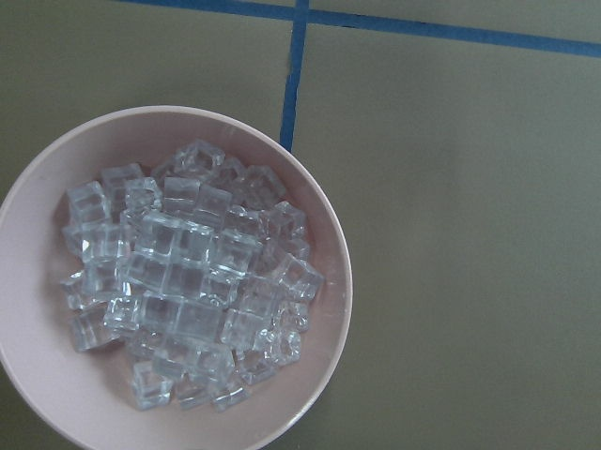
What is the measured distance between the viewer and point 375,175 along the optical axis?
0.33 m

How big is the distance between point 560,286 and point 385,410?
0.16 m

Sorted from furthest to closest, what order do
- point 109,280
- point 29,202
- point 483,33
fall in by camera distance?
point 483,33 > point 109,280 > point 29,202

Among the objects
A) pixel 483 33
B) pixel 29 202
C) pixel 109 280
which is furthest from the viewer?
pixel 483 33

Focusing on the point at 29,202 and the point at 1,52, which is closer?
the point at 29,202

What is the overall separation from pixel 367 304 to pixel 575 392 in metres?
0.18

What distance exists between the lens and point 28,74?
0.33 meters

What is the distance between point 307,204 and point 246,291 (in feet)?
0.23

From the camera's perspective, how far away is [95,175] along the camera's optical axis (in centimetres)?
27.7

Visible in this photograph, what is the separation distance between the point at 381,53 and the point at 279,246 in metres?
0.16

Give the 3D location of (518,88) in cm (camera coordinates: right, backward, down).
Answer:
(16.3, -32.5, -10.1)

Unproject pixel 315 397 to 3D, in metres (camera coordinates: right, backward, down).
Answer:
(0.007, -0.240, 0.096)

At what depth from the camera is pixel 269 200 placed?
0.28m

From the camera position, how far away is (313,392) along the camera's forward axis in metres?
0.24

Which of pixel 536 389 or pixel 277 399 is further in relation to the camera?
pixel 536 389

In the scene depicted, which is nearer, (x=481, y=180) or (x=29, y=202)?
(x=29, y=202)

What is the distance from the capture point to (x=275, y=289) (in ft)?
0.93

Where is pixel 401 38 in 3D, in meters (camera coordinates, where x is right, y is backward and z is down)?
(0.074, -0.323, -0.138)

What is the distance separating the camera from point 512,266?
33.1 centimetres

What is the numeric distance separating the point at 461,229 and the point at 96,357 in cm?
27.6

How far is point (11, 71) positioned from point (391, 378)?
0.37m

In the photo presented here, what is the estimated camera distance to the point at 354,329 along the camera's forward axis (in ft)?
1.09

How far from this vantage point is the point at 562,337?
0.33m
